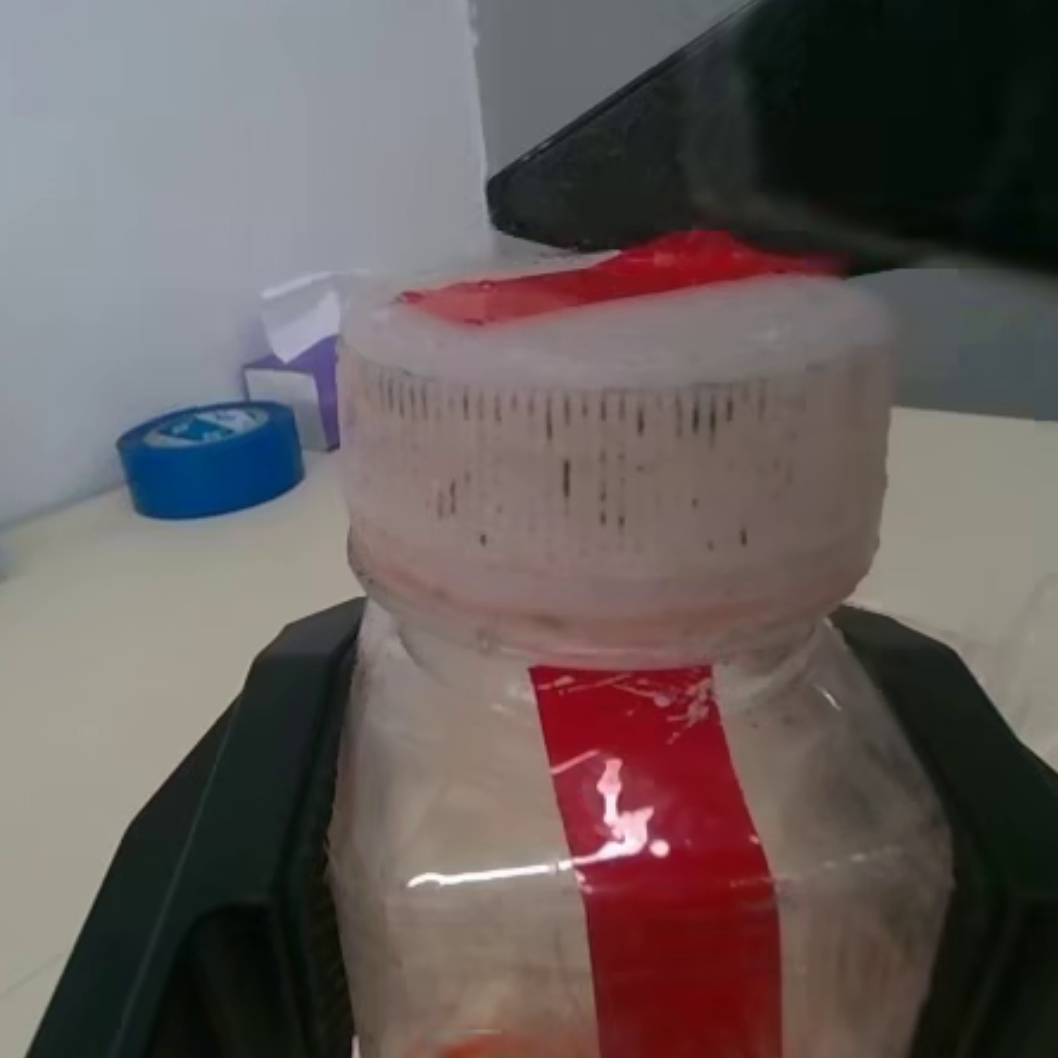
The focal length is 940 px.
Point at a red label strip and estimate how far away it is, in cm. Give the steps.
Position in the image: (669, 854)
Opposite edges: (583, 899), (768, 866)
Size in pixels = √((768 - 583)² + (899 - 866)²) = 188 px
True size ≈ 1.1 cm
Depth = focal length · true size / size in pixels = 940 · 1.1 / 188 = 5.5 cm
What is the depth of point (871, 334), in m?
0.061
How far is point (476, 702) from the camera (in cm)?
6.5
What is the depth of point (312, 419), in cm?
68.3
